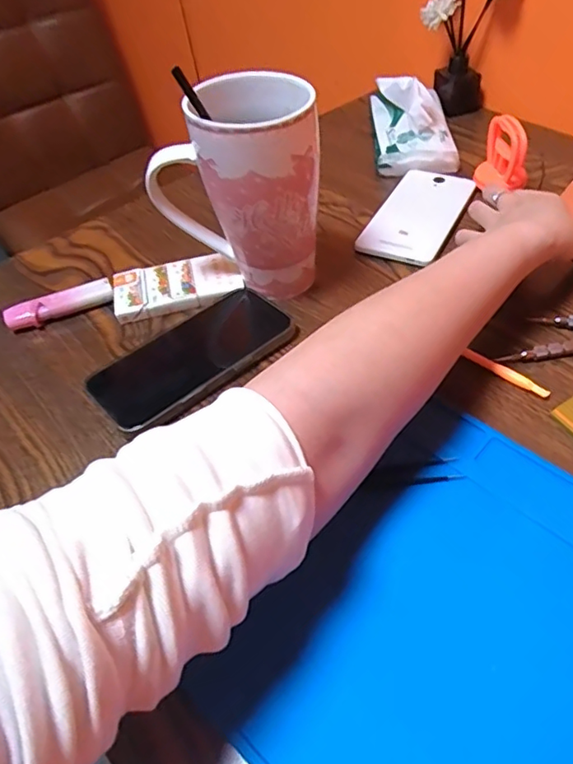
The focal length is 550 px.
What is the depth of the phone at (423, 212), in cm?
53.7
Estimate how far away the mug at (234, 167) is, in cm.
41.8
